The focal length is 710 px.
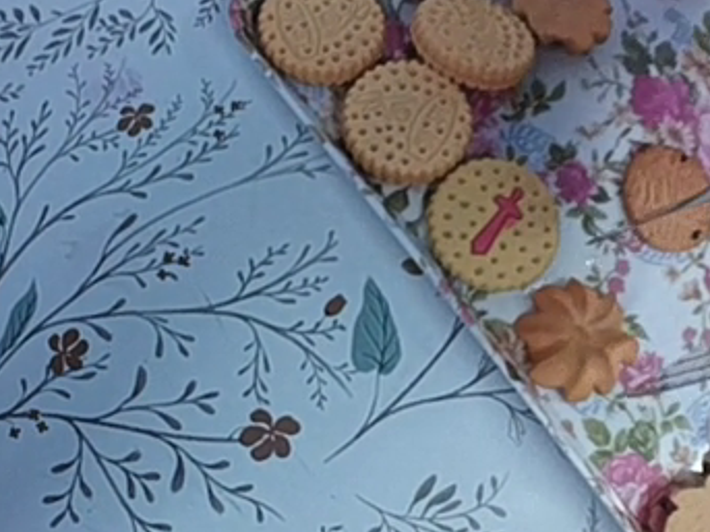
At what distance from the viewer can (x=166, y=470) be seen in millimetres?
223

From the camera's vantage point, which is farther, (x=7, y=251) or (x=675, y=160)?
(x=675, y=160)

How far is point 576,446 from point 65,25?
25.6 cm

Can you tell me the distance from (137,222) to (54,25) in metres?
0.097

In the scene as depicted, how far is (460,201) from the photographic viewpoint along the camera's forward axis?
0.802 feet

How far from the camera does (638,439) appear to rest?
235mm

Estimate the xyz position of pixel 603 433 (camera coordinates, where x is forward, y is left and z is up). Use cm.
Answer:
(23.5, -8.8, -5.9)

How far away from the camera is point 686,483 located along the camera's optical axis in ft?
0.763

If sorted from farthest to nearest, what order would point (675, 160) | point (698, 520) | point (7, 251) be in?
point (675, 160), point (7, 251), point (698, 520)

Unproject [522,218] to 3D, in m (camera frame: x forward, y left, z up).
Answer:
(0.245, -0.059, 0.017)

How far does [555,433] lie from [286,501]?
92mm

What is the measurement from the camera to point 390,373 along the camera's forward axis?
238 mm

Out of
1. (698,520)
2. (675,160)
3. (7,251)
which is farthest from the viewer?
(675,160)

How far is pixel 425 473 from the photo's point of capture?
0.756 ft

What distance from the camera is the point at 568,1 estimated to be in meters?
0.263

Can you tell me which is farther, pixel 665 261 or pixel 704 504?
pixel 665 261

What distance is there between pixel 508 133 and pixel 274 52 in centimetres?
9.2

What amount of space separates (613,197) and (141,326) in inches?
7.08

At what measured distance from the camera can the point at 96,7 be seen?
10.43 inches

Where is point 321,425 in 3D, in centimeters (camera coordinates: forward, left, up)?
(23.1, 1.1, -5.3)

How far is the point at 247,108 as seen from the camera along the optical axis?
258 mm

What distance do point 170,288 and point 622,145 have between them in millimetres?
180
